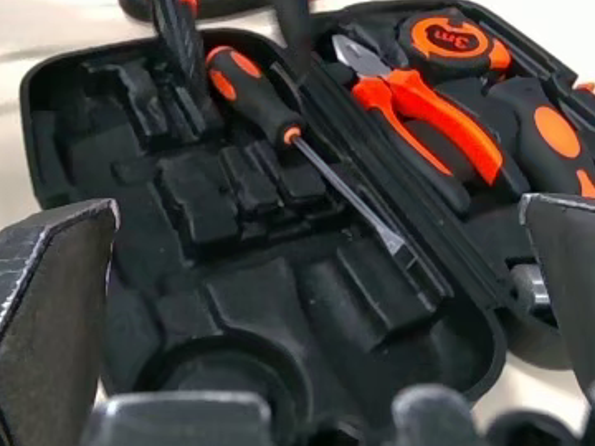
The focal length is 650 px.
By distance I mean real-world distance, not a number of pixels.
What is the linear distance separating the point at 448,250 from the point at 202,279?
0.100 metres

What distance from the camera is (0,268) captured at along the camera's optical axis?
0.068 meters

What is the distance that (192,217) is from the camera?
0.901 feet

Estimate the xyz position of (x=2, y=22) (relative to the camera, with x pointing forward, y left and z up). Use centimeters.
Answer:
(39.4, 18.3, 12.5)

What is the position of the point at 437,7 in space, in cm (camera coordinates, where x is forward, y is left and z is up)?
(41.6, -8.9, 13.9)

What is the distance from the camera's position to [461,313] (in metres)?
0.253

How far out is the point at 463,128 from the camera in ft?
1.054

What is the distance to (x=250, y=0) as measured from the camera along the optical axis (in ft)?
1.426

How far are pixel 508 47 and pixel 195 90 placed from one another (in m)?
0.198

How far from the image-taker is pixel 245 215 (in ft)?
0.918

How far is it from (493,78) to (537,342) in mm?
190

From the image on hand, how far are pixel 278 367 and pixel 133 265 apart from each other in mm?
73

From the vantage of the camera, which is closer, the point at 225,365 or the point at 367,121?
the point at 225,365

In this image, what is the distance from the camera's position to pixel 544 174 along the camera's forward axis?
311 millimetres

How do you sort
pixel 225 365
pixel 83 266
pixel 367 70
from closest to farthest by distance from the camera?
pixel 83 266 → pixel 225 365 → pixel 367 70

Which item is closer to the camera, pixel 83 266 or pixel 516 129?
pixel 83 266

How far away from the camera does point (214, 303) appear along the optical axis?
0.808ft

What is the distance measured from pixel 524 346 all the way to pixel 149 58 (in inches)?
9.29

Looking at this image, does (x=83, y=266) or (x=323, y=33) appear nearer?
(x=83, y=266)

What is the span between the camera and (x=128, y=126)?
326mm

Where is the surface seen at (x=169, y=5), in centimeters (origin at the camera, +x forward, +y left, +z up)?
(31.1, 6.2, 10.6)

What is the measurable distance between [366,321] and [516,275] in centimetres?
6.8

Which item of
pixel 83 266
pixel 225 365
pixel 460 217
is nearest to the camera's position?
pixel 83 266
